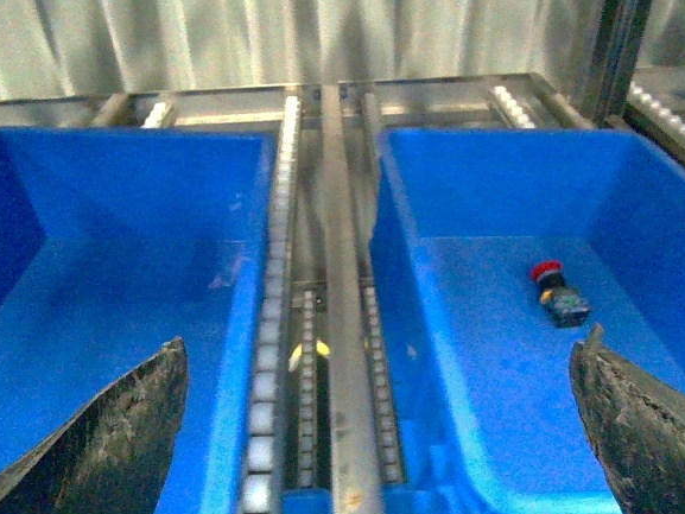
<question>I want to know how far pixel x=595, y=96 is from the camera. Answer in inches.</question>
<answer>Approximately 35.8 in</answer>
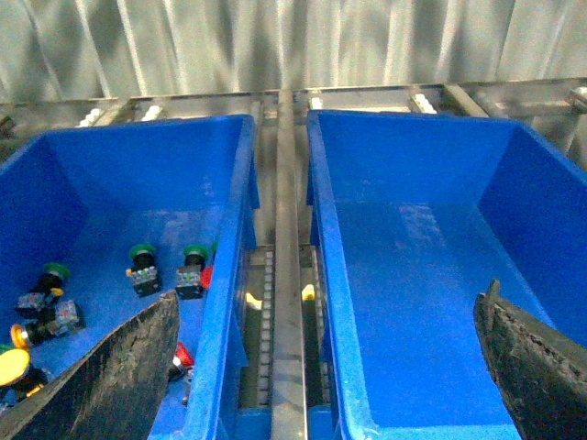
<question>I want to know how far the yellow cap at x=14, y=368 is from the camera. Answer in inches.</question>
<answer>Approximately 13.7 in</answer>
